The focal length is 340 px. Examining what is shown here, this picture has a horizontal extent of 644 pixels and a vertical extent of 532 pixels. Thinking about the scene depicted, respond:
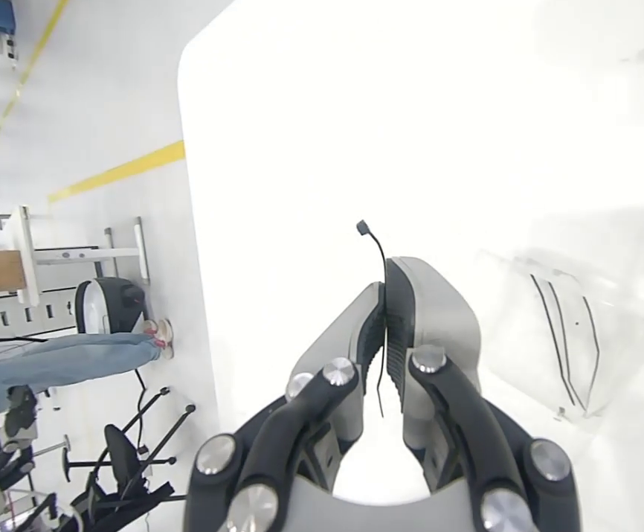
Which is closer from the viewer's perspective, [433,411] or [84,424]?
[433,411]

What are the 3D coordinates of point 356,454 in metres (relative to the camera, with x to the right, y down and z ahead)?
(0.037, 0.188, 0.320)

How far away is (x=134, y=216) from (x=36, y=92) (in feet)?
7.744

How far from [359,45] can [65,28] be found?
13.097 ft

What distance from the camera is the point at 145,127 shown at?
237.3cm

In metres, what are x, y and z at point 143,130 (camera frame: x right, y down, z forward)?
(-1.080, -0.848, 2.393)

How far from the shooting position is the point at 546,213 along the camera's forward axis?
6.95 inches

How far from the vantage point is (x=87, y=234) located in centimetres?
350.6

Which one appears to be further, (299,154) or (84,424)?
(84,424)

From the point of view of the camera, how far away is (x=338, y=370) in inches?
3.21

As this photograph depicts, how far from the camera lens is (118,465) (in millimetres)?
2229

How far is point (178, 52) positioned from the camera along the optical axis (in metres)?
1.969

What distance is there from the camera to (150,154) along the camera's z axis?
236.5cm

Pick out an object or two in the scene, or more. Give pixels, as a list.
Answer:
- black zip tie (363,228)

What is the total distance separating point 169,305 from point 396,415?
95.90 inches

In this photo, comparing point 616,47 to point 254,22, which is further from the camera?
point 254,22

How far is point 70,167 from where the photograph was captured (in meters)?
3.560

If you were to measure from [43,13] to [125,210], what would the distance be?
7.245 ft
